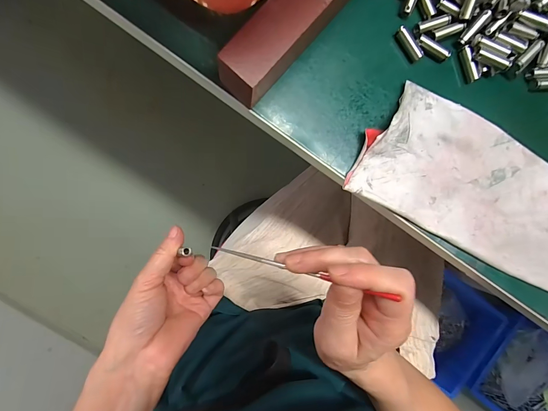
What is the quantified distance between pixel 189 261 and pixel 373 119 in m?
0.184

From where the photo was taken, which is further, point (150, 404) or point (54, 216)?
point (54, 216)

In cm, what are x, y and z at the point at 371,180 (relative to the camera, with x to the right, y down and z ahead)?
(6.6, -1.7, 20.3)

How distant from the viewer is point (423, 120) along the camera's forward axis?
19.6cm

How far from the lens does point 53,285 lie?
99.1cm

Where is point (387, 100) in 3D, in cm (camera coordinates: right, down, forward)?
(7.8, -7.2, 20.5)

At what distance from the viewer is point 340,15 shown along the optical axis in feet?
0.674

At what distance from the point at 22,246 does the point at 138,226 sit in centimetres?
34.3

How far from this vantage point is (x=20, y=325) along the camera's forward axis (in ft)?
2.930

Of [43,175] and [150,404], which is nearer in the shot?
[150,404]

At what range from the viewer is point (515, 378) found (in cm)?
92.0

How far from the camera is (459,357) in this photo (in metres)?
0.958

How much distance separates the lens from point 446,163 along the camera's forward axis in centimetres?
20.7

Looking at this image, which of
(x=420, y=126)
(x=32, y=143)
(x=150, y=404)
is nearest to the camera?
(x=420, y=126)

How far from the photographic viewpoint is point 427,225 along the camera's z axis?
0.669ft

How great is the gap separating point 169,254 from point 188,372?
0.461 ft

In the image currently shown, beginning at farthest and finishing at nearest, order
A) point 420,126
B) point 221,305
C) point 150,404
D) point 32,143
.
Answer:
point 32,143 → point 221,305 → point 150,404 → point 420,126

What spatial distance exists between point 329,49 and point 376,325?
0.180m

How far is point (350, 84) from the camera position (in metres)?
0.206

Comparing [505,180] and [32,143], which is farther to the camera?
[32,143]

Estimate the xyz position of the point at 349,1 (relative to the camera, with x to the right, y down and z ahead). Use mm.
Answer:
(52, -141, 207)

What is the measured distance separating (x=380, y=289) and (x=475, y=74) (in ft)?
0.543

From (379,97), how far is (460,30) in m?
0.074
